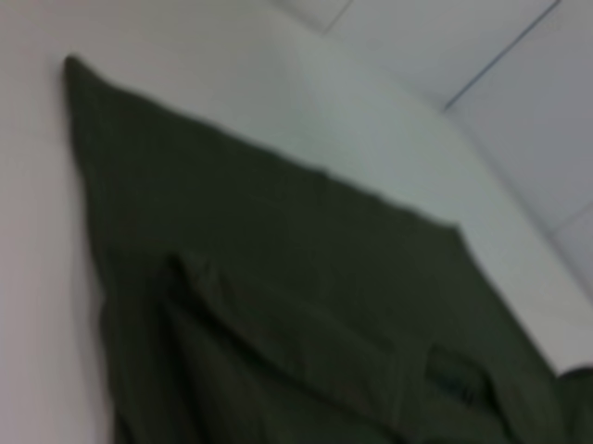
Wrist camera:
* **range to the spot at pixel <315, 310>:** 420 mm
* **the spot at pixel <212, 199> z distance from camera:** 432 mm
* **sensor-to-spot at pixel <335, 233> distance:** 528 mm
* **estimated depth of the spot at pixel <462, 213>:** 853 mm
